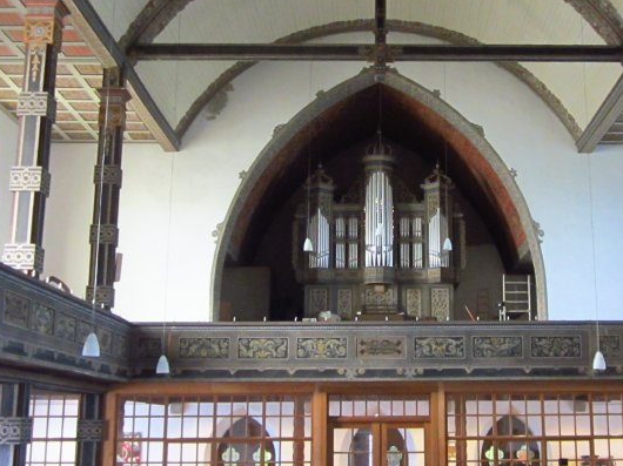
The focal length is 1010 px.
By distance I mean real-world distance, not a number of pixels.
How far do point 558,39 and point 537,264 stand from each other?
5015mm

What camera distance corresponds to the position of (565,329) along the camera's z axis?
17800mm

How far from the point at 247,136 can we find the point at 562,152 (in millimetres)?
7229

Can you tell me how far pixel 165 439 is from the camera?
1874 cm

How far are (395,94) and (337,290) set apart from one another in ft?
15.9

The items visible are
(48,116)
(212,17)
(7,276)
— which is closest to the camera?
(7,276)

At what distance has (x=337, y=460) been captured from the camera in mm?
18602

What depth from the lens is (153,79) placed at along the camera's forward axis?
2090 cm

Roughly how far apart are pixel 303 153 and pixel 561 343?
387 inches

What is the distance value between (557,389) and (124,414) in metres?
7.84

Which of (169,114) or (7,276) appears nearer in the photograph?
(7,276)

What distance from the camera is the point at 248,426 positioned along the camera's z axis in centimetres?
1879

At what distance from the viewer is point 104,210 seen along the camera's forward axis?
17.9 m

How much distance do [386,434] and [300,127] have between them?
804cm

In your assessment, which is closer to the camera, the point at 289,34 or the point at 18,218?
the point at 18,218

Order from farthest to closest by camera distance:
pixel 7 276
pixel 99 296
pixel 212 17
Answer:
pixel 212 17 → pixel 99 296 → pixel 7 276

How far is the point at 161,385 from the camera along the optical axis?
730 inches

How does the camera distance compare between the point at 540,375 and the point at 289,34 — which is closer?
the point at 540,375

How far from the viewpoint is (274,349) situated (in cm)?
1814

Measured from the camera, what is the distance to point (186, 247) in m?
22.9

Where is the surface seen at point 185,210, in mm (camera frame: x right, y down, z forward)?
(-2813, -510, 23065)

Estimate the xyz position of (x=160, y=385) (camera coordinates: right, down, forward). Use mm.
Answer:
(-2676, 2722, 18540)

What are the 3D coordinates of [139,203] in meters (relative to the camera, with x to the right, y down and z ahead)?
(-3.84, -0.67, 23.15)
